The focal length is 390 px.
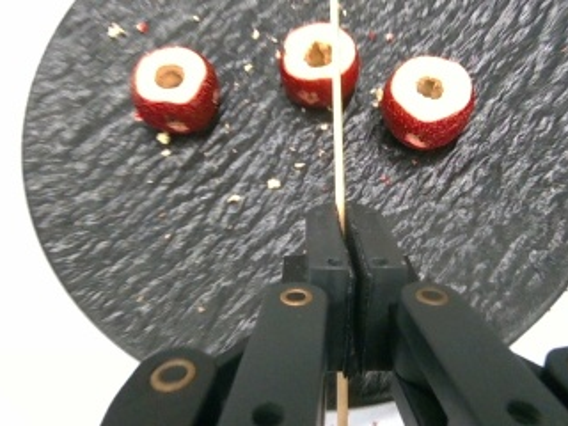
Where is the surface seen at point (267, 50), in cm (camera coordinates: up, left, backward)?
(6.7, 0.7, -15.9)

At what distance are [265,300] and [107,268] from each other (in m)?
0.079

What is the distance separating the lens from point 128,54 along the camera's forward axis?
15.8cm

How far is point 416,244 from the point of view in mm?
128

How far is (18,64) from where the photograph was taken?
182 mm

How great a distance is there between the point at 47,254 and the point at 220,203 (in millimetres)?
58

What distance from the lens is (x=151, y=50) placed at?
159mm

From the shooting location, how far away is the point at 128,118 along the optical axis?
0.151 m

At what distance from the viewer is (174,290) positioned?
0.126 m

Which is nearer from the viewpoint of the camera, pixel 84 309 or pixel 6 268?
pixel 84 309

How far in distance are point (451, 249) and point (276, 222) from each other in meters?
0.060

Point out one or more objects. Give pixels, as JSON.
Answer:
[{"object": "thin wooden skewer", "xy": [338, 134]}]

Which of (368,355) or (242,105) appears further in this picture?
(242,105)

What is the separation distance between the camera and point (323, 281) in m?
0.077

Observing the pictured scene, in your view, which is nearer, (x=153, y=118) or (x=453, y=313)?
(x=453, y=313)

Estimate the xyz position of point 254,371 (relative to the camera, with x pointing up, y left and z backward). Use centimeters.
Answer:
(-2.2, 0.4, -5.4)

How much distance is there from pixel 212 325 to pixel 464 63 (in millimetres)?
133

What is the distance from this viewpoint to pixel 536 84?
0.442ft
